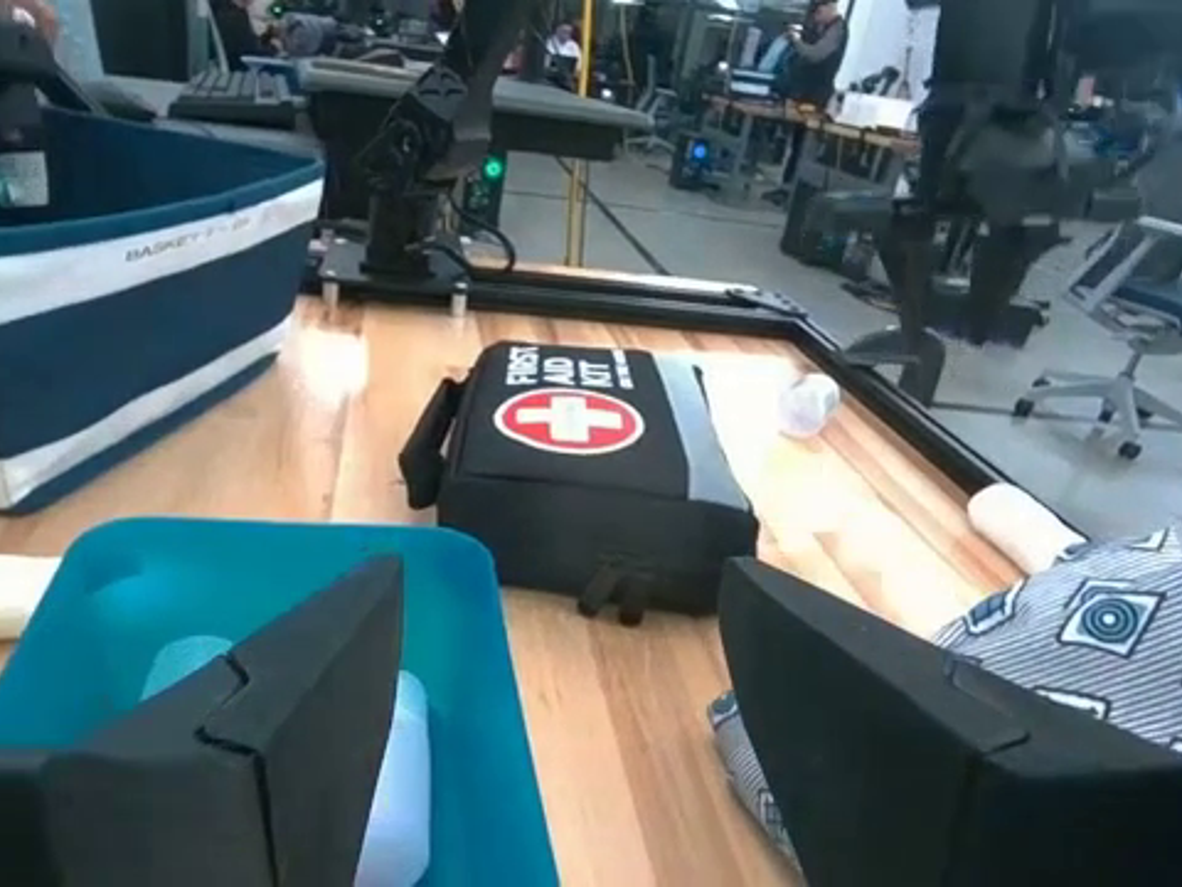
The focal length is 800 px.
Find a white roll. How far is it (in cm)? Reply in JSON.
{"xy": [1018, 526], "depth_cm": 42.5}
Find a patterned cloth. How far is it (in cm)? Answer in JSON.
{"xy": [1143, 631], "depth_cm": 20.0}
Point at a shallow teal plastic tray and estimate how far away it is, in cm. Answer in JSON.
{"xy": [158, 580], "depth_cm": 25.9}
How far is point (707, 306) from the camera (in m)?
0.734
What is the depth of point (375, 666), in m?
0.087
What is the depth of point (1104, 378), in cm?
314.0
